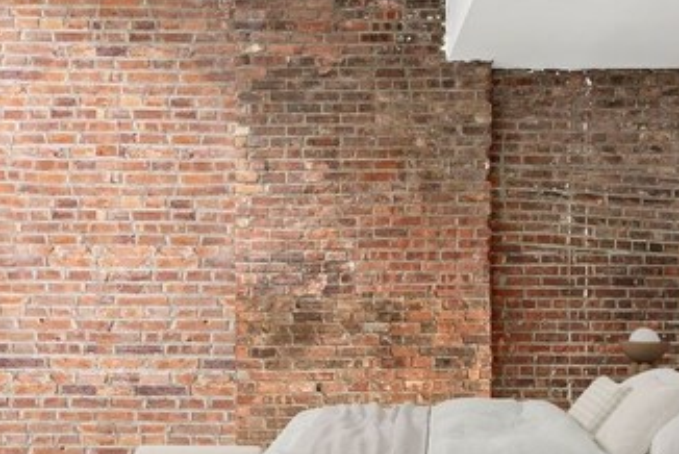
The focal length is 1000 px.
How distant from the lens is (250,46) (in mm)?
6165

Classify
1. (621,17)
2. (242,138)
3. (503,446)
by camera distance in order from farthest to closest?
(242,138) → (621,17) → (503,446)

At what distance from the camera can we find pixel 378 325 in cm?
604

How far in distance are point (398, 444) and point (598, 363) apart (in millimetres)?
2771

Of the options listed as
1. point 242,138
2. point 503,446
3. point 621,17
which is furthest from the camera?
point 242,138

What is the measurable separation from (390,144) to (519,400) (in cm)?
173

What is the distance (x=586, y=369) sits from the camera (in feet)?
20.4

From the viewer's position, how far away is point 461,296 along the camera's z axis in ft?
19.9

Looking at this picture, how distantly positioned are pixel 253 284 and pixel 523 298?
67.0 inches

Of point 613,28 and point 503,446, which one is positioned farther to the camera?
point 613,28

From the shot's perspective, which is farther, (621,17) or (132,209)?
(132,209)

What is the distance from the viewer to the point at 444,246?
610 centimetres

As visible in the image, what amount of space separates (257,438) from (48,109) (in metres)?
2.46

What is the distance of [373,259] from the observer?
19.9 feet

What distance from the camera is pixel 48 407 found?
630 centimetres

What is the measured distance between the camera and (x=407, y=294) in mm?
6064

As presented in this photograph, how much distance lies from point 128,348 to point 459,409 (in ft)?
8.15

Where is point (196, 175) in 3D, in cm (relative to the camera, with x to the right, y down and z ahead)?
(-90, -32, 640)

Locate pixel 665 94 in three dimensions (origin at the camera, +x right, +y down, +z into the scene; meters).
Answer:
(2.05, -0.83, 6.30)

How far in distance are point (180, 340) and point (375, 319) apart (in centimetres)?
127

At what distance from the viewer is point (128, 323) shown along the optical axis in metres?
6.34

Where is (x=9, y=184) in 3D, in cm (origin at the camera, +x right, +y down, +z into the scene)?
(-208, -26, 640)

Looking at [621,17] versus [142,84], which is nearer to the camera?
[621,17]
